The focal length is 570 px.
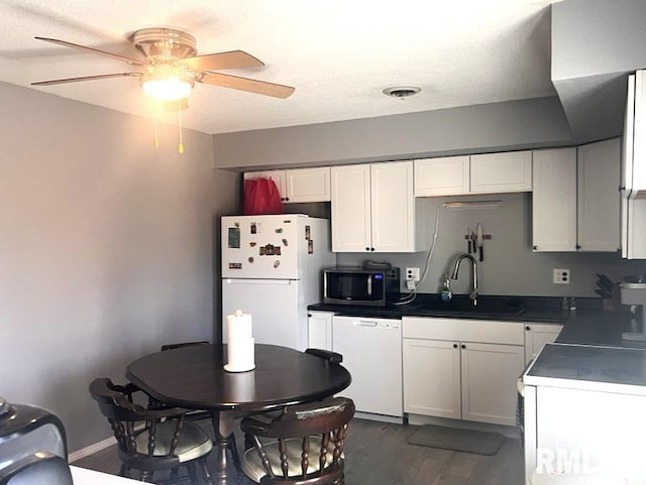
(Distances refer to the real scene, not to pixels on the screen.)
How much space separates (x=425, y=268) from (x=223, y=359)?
209 cm

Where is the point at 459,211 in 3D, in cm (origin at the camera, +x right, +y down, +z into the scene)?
(106, -24, 446)

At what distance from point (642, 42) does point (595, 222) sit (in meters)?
1.73

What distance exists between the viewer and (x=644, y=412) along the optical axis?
183 centimetres

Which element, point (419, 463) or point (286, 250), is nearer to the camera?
point (419, 463)

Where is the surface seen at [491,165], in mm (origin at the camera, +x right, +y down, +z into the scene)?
(1162, -530, 3963)

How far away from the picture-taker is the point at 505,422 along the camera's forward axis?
380cm

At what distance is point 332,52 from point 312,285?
223cm

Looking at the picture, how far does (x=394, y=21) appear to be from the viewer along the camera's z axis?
2320 mm

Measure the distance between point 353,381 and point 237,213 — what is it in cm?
180

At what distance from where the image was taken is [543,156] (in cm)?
381

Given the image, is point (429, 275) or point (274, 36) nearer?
point (274, 36)

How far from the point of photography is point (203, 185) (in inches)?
182

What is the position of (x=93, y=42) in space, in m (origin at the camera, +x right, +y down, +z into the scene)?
(-1.03, -0.89, 2.56)

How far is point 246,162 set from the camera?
4602 mm

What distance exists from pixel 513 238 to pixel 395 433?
166 centimetres

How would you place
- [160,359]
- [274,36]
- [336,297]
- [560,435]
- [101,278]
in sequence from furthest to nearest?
[336,297] → [101,278] → [160,359] → [274,36] → [560,435]

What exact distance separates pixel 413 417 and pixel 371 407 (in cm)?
31

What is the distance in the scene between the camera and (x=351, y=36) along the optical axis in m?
2.49

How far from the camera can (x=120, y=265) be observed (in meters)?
3.84

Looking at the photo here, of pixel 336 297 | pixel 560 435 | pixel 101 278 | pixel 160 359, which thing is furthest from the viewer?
pixel 336 297

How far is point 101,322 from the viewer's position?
12.1 feet
